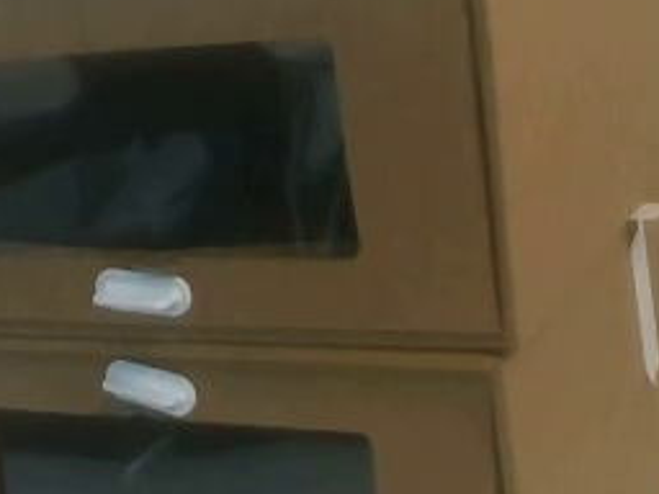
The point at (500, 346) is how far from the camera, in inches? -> 20.3 in
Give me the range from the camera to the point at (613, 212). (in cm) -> 60.2 cm
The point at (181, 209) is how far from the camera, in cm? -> 55.6 cm
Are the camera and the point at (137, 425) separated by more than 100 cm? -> No
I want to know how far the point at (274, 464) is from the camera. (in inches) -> 22.6 in
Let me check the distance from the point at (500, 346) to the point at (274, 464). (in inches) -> 4.2 in
